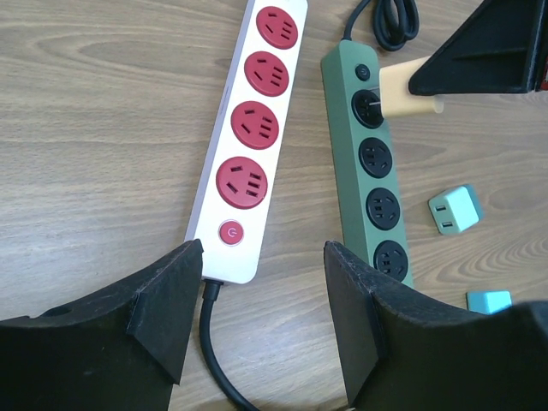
1. The spot at pixel (342, 261) vs the spot at pixel (145, 301): is the first one farther from the camera?
yes
2. Any idea how far the spot at pixel (145, 301) is from the spot at pixel (49, 214), in cm?
approx. 15.5 cm
3. What distance is the spot at pixel (367, 242) from the camera at, in cm?
approx. 26.6 cm
4. How far away from the viewer does the spot at pixel (396, 260) sit, in cm?
approx. 27.5 cm
5. I need the actual distance from the spot at pixel (342, 261) to the spot at pixel (367, 242), not the on-screen one. Report lengths in cm.
approx. 16.1 cm
6. Check whether the distance from the camera to the spot at pixel (49, 214) is below 13 cm.
no
7. Camera distance of the spot at pixel (414, 293), in cm?
approx. 8.8 cm
8. depth from camera for the spot at pixel (454, 50)
Report lengths in cm.
approx. 22.2 cm
